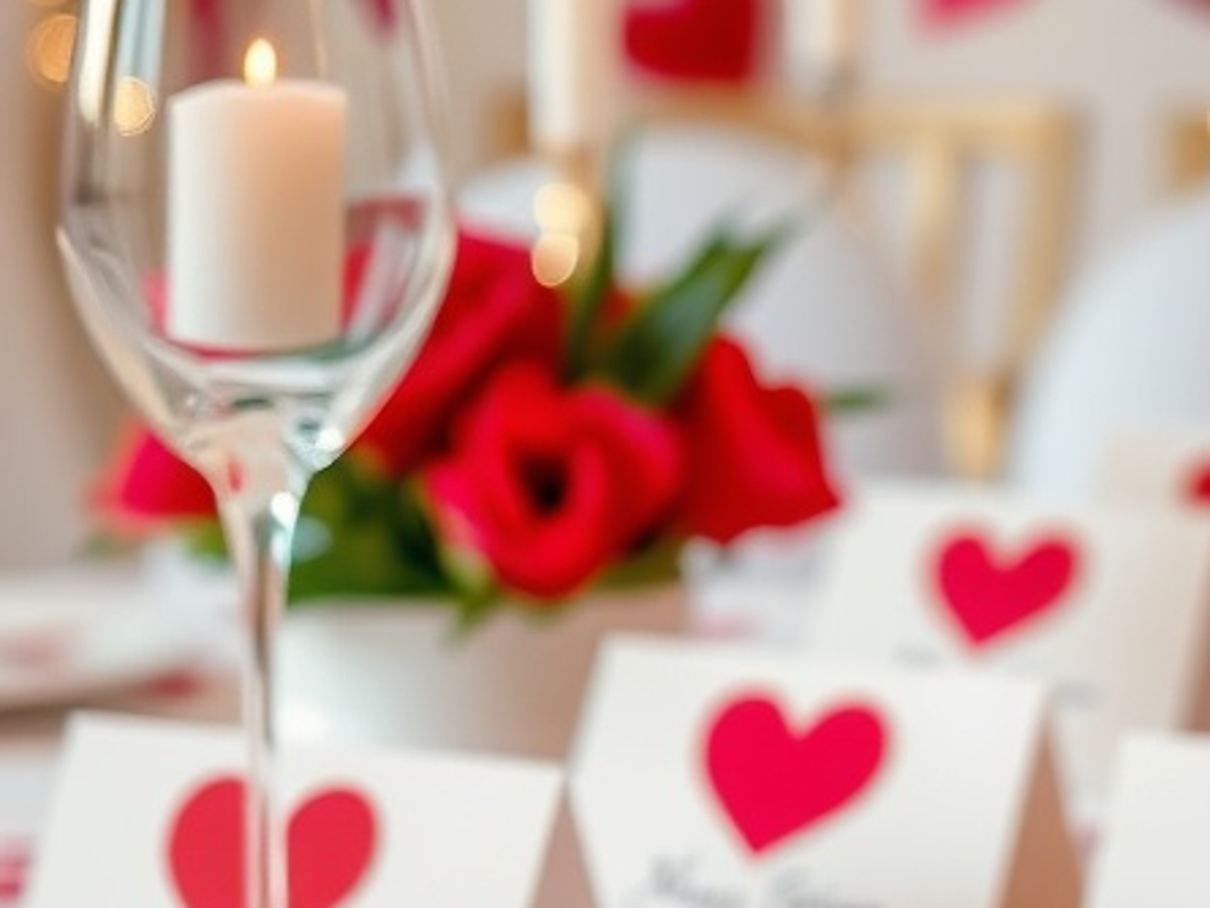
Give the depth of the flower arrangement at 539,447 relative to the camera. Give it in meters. 1.060 m
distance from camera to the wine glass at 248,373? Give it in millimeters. 818 mm
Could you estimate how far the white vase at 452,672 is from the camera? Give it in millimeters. 1068 mm
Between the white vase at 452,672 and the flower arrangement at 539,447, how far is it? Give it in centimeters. 5.3 cm
